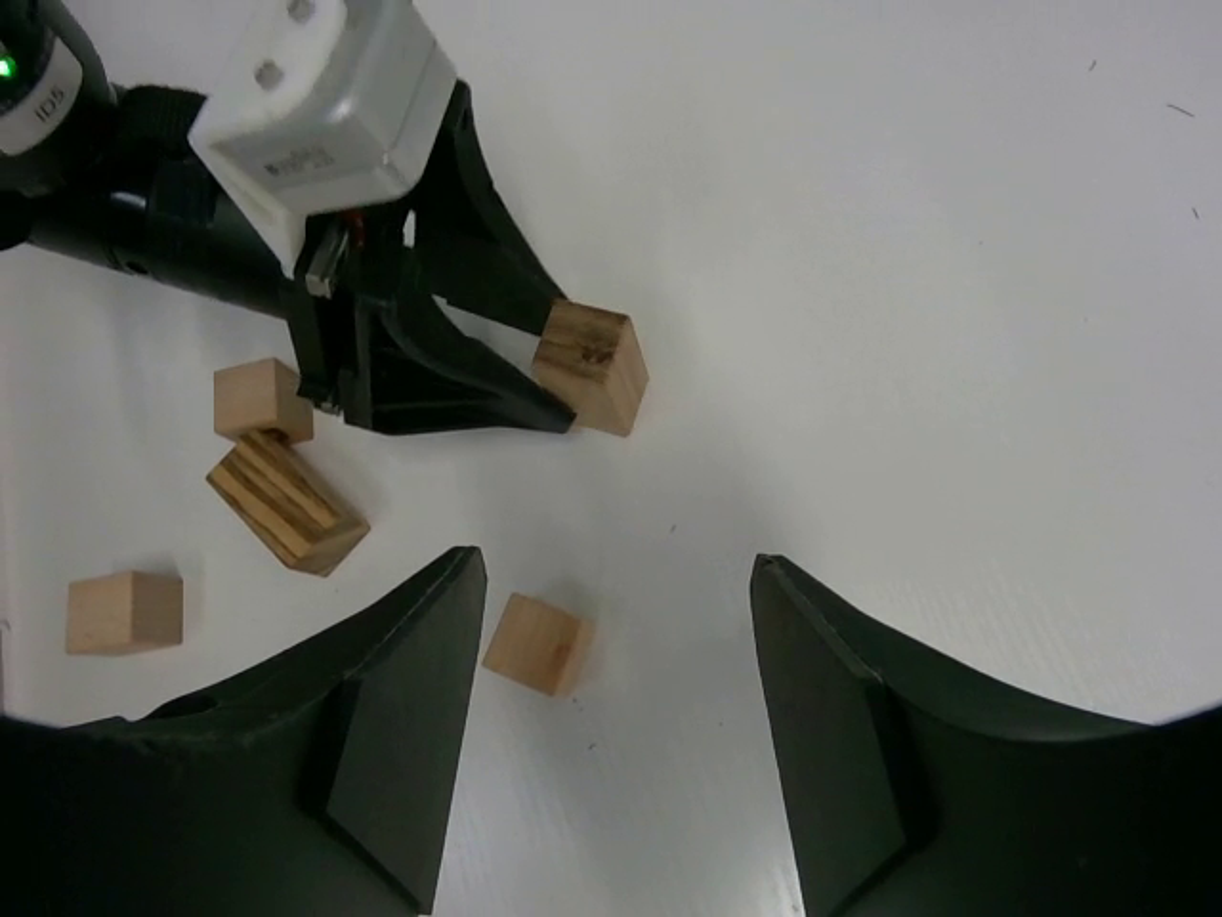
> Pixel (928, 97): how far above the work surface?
About 0.0 cm.
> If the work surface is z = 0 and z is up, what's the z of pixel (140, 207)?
About 13.6 cm.
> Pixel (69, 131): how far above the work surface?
About 16.5 cm.
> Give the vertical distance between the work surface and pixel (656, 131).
About 0.0 cm.
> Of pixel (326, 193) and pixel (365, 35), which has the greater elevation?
Pixel (365, 35).
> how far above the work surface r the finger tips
About 15.5 cm.
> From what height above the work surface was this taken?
About 30.3 cm.
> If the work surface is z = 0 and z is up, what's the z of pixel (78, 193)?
About 14.2 cm.
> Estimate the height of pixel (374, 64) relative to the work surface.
About 18.2 cm.
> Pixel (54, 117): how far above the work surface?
About 17.1 cm.
